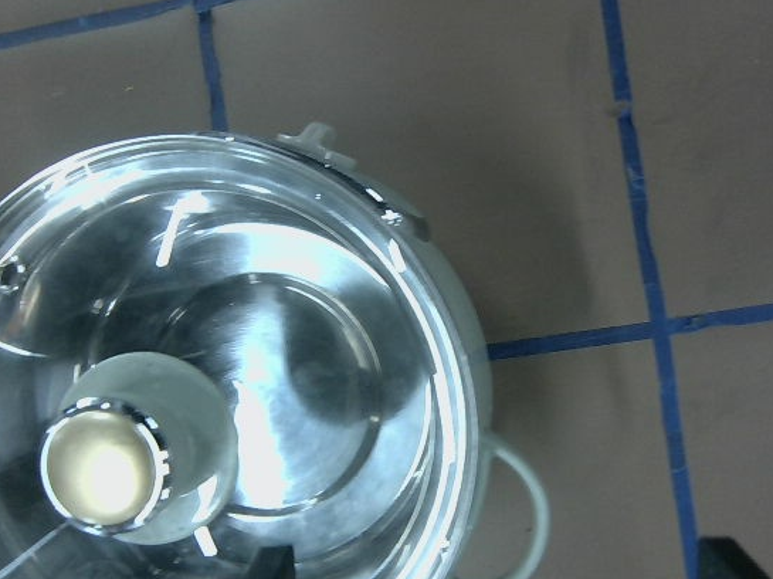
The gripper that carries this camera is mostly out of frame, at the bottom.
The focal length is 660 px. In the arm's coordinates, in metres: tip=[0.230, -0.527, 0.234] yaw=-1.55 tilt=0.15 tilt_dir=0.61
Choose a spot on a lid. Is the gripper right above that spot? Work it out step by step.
Lid: at (299, 332)
Going straight down, the gripper lands at: (496, 464)
Error right in the picture ≈ -0.105 m
Error up in the picture ≈ 0.059 m
Picture right, in the arm's axes = (cos(yaw), sin(yaw)) = (cos(-1.55), sin(-1.55)) = (0.021, -1.000)
Picture up, in the arm's axes = (-sin(yaw), cos(yaw)) = (1.000, 0.021)
Move = error right * picture right + error up * picture up = -0.105 * (0.021, -1.000) + 0.059 * (1.000, 0.021) = (0.057, 0.106) m
Target = tip + move = (0.230, -0.527) + (0.057, 0.106) = (0.287, -0.421) m
Length of the move = sqrt(0.057^2 + 0.106^2) = 0.120 m
Lined up (within 0.02 m)? 0.120 >= 0.02, so no
